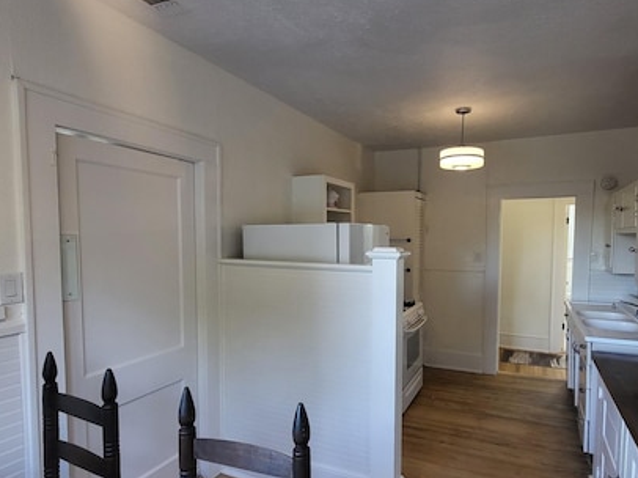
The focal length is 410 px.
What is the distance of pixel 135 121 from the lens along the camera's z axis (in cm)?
222

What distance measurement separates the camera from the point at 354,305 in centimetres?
223

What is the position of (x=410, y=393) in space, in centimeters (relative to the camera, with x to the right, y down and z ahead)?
(85, 140, 360)

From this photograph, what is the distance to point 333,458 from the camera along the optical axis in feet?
7.70

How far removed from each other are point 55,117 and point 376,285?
5.13 ft

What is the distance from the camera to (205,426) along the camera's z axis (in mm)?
2688

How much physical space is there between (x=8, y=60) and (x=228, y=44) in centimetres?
100

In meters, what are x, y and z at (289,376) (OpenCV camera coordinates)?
(-0.15, 0.82, 2.47)

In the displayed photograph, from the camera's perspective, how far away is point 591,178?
12.4 ft

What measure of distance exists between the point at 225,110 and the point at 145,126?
0.62 metres

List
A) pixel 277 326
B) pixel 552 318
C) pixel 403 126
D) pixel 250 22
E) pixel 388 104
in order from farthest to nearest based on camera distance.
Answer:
pixel 552 318 > pixel 403 126 > pixel 388 104 > pixel 277 326 > pixel 250 22

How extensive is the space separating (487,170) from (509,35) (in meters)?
2.45

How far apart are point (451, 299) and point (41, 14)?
13.3ft

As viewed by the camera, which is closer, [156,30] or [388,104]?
[156,30]

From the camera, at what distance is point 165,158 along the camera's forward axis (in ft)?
7.98

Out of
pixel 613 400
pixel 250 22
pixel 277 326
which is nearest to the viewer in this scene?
pixel 613 400

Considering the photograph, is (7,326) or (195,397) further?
(195,397)

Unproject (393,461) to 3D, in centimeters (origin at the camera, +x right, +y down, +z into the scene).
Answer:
(40, 116, 208)

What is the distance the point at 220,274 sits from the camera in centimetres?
272

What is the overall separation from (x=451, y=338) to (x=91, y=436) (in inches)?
141

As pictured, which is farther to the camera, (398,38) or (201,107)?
(201,107)

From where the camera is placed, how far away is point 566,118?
133 inches

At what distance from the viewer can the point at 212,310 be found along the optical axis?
8.81ft
